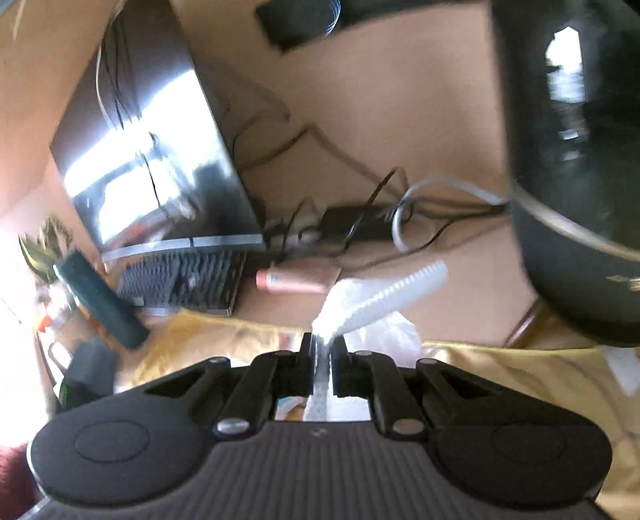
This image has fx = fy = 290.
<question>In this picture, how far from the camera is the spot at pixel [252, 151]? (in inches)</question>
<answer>17.9 in</answer>
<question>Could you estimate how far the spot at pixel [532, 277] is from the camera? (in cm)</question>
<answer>20.1 cm</answer>
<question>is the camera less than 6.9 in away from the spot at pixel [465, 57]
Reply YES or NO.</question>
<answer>NO</answer>
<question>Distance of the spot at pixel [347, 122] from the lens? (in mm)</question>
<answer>372 mm</answer>
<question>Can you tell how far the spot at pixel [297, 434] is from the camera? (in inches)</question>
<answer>2.1 in</answer>
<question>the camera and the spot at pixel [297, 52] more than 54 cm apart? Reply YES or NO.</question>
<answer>NO</answer>
